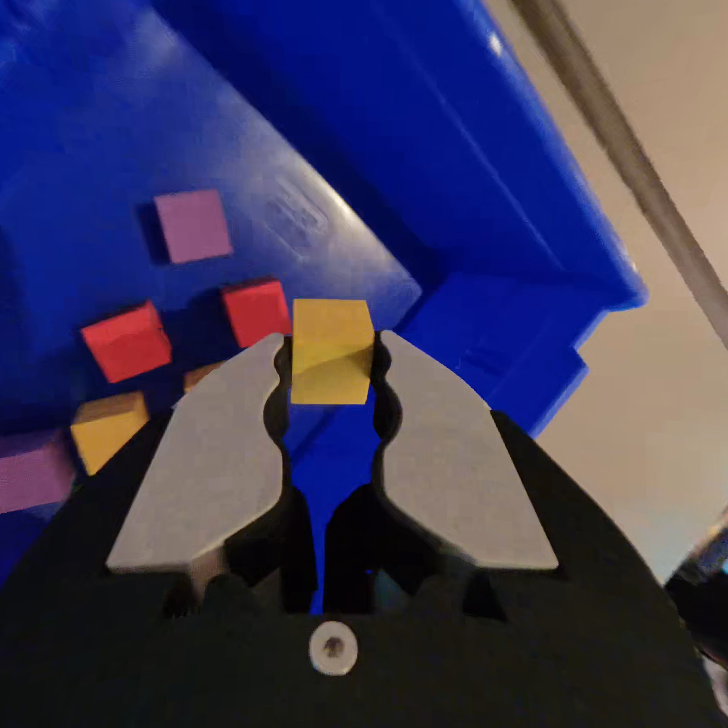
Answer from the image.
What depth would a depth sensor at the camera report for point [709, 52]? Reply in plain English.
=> 0.271 m, roughly.
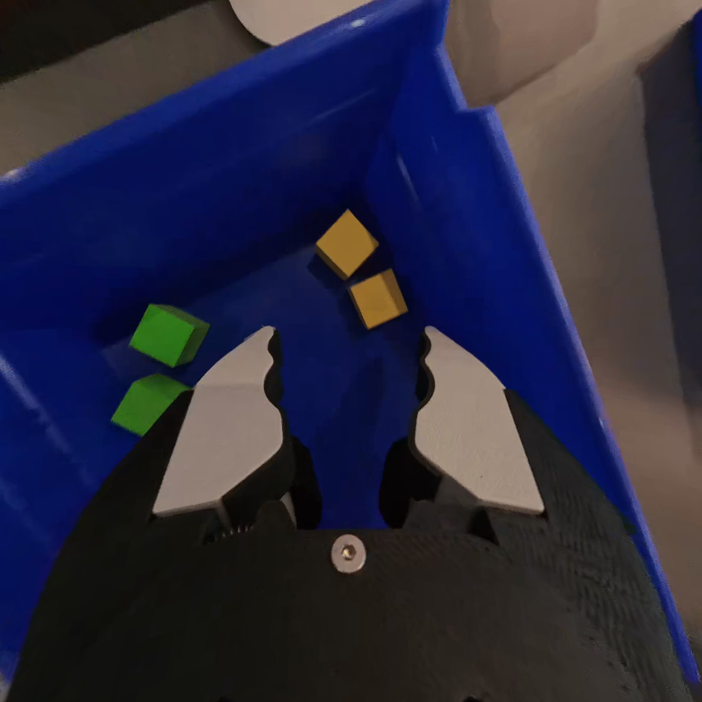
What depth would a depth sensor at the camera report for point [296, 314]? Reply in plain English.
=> 0.186 m, roughly.
